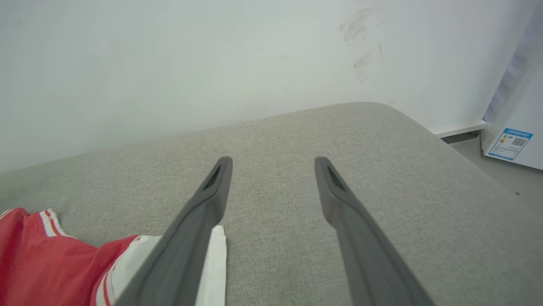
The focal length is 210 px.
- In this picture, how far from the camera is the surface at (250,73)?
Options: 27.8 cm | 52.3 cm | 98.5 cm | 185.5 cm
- 52.3 cm
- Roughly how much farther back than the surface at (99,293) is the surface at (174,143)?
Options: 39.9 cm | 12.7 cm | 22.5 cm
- 22.5 cm
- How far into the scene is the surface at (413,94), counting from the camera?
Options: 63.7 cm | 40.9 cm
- 63.7 cm
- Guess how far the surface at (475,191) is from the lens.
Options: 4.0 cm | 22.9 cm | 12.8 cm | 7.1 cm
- 22.9 cm
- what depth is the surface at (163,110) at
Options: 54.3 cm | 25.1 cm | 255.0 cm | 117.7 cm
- 54.3 cm
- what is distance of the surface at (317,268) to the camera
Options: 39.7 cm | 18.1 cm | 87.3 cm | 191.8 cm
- 18.1 cm
